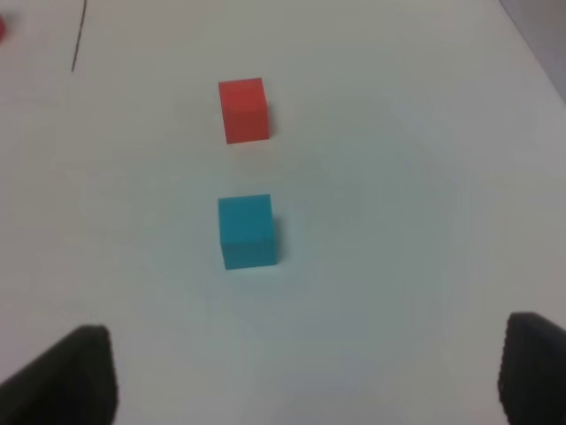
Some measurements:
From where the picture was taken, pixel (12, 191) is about 479 mm away.
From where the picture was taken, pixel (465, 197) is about 480 mm away.
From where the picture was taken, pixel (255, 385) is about 373 mm away.
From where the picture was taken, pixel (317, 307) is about 411 mm away.
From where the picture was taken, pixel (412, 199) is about 477 mm away.
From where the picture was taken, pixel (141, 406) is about 364 mm away.
